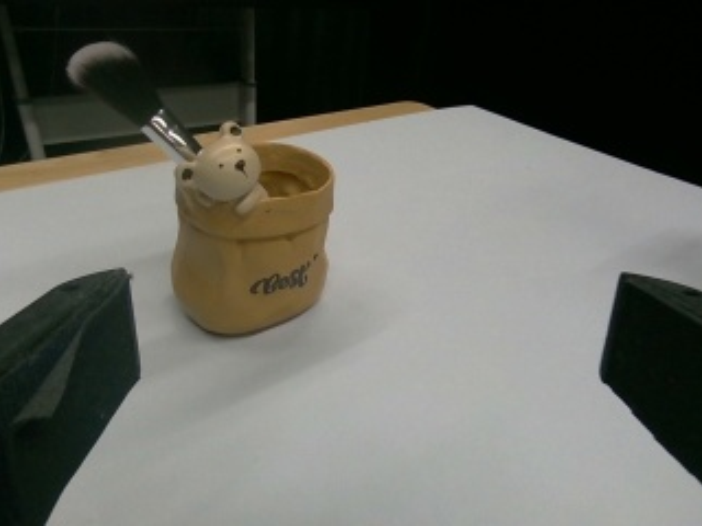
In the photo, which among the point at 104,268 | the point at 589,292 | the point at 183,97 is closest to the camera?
the point at 104,268

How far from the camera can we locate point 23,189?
13.36 inches

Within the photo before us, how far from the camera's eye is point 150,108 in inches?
7.89

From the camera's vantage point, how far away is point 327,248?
1.064ft

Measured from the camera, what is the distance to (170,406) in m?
0.203

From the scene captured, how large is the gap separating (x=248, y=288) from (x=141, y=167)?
0.231 m

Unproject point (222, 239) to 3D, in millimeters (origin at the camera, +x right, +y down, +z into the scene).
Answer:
(-58, -10, 210)

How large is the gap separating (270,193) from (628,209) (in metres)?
0.333

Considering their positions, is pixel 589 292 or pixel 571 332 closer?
pixel 571 332

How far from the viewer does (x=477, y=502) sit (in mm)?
186

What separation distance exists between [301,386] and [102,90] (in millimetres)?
154

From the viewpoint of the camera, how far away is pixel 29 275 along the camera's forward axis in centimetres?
26.3

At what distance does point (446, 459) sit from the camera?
0.200m

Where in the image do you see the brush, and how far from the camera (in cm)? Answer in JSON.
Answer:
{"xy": [126, 97], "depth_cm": 19.3}

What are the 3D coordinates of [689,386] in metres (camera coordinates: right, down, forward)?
(0.052, 0.019, 0.076)

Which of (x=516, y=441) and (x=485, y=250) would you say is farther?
(x=485, y=250)

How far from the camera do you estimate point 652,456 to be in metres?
0.217

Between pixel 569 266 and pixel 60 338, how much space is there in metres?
0.339
